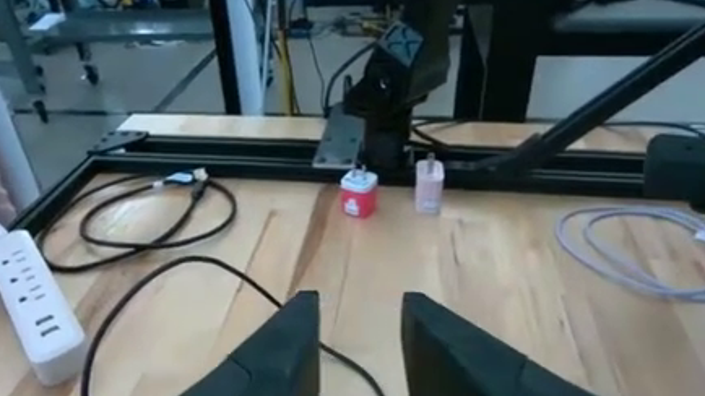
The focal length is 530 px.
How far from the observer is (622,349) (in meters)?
0.418

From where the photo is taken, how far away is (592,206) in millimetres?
589

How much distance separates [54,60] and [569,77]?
12.717ft

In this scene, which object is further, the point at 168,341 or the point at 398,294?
the point at 398,294

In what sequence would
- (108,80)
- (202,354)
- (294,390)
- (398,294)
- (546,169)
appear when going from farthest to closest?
1. (108,80)
2. (546,169)
3. (398,294)
4. (202,354)
5. (294,390)

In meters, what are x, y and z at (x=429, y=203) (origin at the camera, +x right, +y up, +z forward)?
(0.082, -0.007, 0.574)

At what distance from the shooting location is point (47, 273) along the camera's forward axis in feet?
1.436

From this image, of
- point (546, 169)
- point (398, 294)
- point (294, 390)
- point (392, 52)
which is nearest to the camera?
point (294, 390)

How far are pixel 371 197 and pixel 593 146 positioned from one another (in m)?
0.325

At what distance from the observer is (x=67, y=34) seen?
3.365m

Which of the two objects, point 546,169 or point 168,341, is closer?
point 168,341

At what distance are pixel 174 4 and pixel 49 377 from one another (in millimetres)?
3758

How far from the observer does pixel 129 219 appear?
0.570 metres

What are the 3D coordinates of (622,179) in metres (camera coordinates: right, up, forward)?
(0.299, 0.020, 0.607)

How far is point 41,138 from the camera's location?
2692 millimetres

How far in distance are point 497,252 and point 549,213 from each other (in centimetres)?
9.6

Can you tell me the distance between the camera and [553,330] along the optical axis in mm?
435

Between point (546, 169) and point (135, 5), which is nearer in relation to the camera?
point (546, 169)

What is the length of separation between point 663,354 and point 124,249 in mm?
490

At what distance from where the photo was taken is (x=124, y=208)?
0.589 meters

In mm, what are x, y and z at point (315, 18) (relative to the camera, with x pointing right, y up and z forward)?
(-65, 309, 920)

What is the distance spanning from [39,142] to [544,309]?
2876mm

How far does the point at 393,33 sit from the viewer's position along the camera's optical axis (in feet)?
1.753
